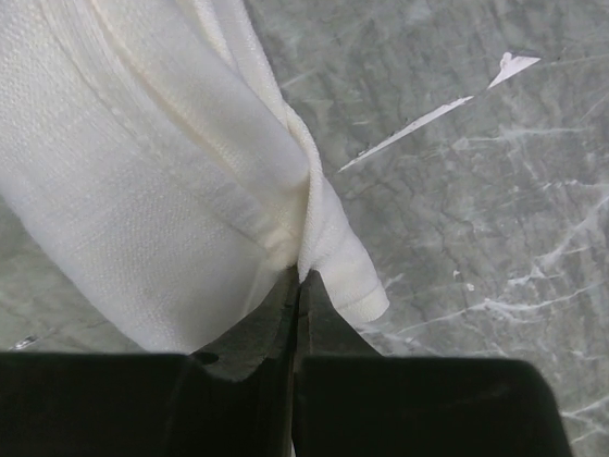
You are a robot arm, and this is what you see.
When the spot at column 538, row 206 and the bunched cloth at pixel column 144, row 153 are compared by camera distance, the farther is the spot at column 538, row 206.
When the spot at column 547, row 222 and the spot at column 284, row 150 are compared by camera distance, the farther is the spot at column 547, row 222.
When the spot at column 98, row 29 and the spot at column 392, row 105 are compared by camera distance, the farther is the spot at column 392, row 105.
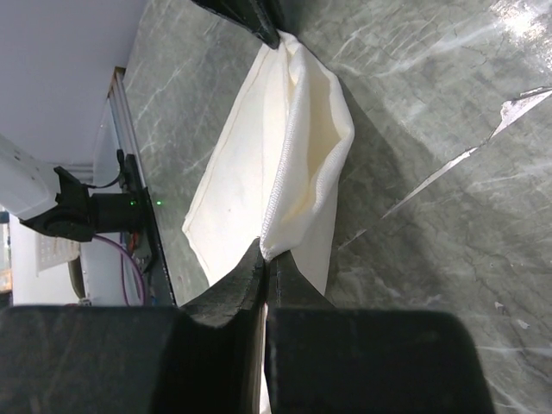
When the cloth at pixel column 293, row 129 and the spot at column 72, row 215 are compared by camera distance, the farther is the spot at column 72, row 215.
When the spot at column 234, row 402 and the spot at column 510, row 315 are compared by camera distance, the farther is the spot at column 510, row 315.
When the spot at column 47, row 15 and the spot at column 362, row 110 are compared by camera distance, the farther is the spot at column 47, row 15.
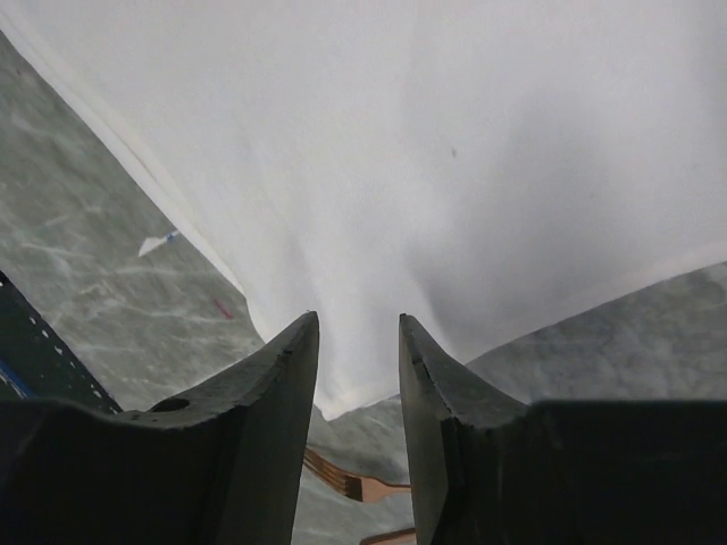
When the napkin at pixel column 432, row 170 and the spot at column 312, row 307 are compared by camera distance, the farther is the spot at column 312, row 307.
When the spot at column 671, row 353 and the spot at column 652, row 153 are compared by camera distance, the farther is the spot at column 671, row 353.
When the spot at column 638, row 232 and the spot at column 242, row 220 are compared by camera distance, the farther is the spot at column 242, row 220.
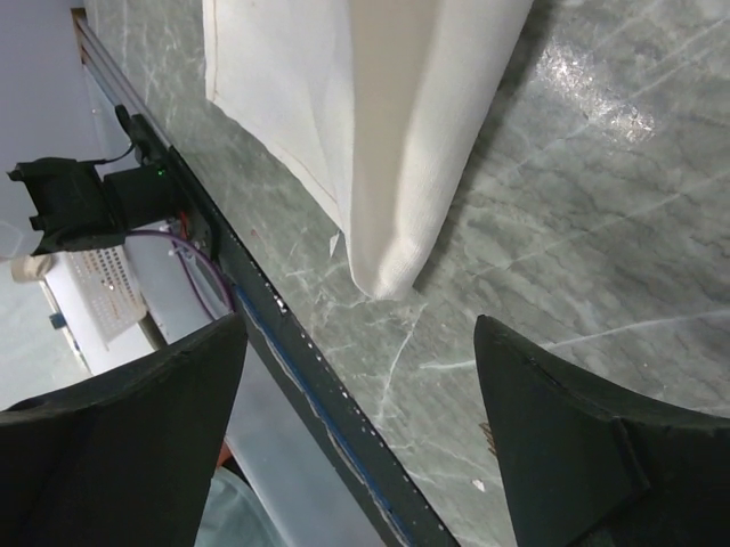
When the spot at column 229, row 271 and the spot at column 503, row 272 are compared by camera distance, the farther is the spot at column 229, row 271.
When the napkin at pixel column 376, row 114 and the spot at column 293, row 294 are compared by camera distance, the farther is the spot at column 293, row 294.
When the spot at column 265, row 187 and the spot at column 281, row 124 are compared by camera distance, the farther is the spot at column 265, row 187.
